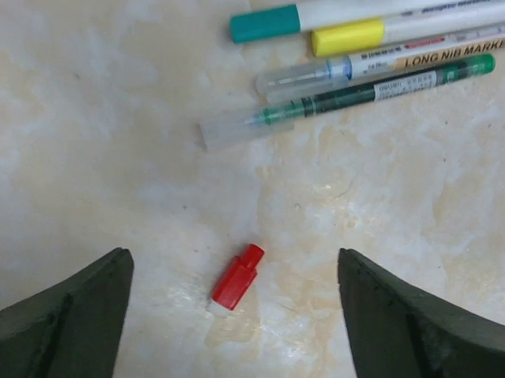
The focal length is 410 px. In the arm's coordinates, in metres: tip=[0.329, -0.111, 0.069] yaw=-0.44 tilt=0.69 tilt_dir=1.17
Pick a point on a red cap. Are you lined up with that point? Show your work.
Red cap: pixel (234, 283)
Where the gripper would land if lowered vertically: (237, 225)
Gap right in the image ≈ -0.002 m
Gap up in the image ≈ -0.027 m
Image right, in the arm's axes = (cos(yaw), sin(yaw)) = (cos(-0.44), sin(-0.44)) = (0.905, -0.426)
Image up, in the arm's axes = (-sin(yaw), cos(yaw)) = (0.426, 0.905)
Move = gap right × image right + gap up × image up = -0.002 × (0.905, -0.426) + (-0.027) × (0.426, 0.905) = (-0.013, -0.024) m
Target = tip + move = (0.329, -0.111) + (-0.013, -0.024) = (0.316, -0.135) m
Length of the move = √((-0.013)² + (-0.024)²) = 0.027 m
Lined up (within 0.02 m)? 0.027 ≥ 0.02, so no
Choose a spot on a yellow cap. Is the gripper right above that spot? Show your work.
Yellow cap: pixel (353, 37)
Where the gripper would land if lowered vertically: (237, 225)
Gap right in the image ≈ 0.052 m
Gap up in the image ≈ 0.090 m
Image right, in the arm's axes = (cos(yaw), sin(yaw)) = (cos(-0.44), sin(-0.44)) = (0.905, -0.426)
Image up, in the arm's axes = (-sin(yaw), cos(yaw)) = (0.426, 0.905)
Move = gap right × image right + gap up × image up = 0.052 × (0.905, -0.426) + 0.090 × (0.426, 0.905) = (0.085, 0.059) m
Target = tip + move = (0.329, -0.111) + (0.085, 0.059) = (0.414, -0.052) m
Length of the move = √(0.085² + 0.059²) = 0.103 m
Lined up (within 0.02 m)? 0.103 ≥ 0.02, so no
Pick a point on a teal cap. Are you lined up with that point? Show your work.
Teal cap: pixel (272, 23)
Where the gripper would land if lowered vertically: (237, 225)
Gap right in the image ≈ 0.016 m
Gap up in the image ≈ 0.095 m
Image right, in the arm's axes = (cos(yaw), sin(yaw)) = (cos(-0.44), sin(-0.44)) = (0.905, -0.426)
Image up, in the arm's axes = (-sin(yaw), cos(yaw)) = (0.426, 0.905)
Move = gap right × image right + gap up × image up = 0.016 × (0.905, -0.426) + 0.095 × (0.426, 0.905) = (0.055, 0.079) m
Target = tip + move = (0.329, -0.111) + (0.055, 0.079) = (0.384, -0.032) m
Length of the move = √(0.055² + 0.079²) = 0.096 m
Lined up (within 0.02 m)? 0.096 ≥ 0.02, so no
